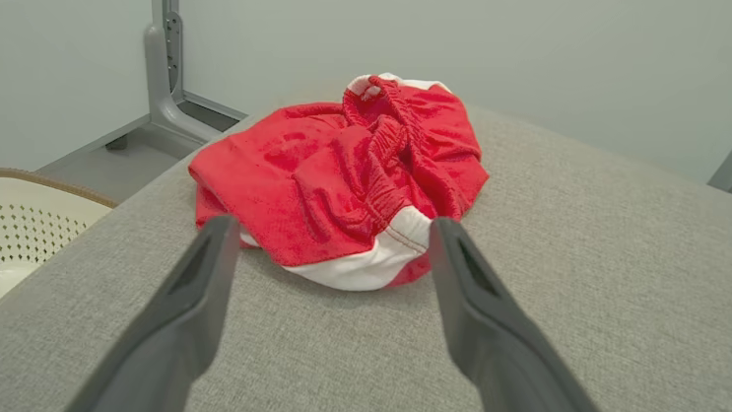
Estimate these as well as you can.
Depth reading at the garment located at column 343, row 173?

Around 282 mm

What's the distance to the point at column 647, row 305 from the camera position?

Around 292 mm

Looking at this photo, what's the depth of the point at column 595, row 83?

Around 737 mm

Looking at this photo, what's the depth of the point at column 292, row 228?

Around 249 mm

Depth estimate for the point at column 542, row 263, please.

Around 303 mm

